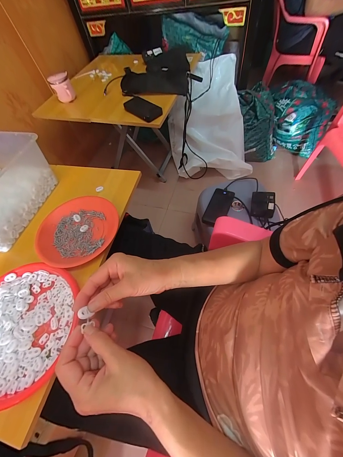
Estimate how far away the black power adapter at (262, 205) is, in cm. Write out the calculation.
Endpoints: (264, 191), (264, 219)
Real size ≈ 9.6 cm
Apparent size = 219 - 191 = 28 px
Focal length ≈ 200 px
Distance = focal length · real size / apparent size = 200 · 9.6 / 28 = 68.6 cm
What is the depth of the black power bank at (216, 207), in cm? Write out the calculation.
Endpoints: (227, 190), (209, 226)
Real size ≈ 14.7 cm
Apparent size = √((227 - 209)² + (226 - 190)²) = 40 px
Distance = focal length · real size / apparent size = 200 · 14.7 / 40 = 73.5 cm
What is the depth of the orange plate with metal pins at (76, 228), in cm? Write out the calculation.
Endpoints: (36, 232), (116, 232)
Real size ≈ 19.6 cm
Apparent size = 116 - 36 = 80 px
Distance = focal length · real size / apparent size = 200 · 19.6 / 80 = 49.0 cm
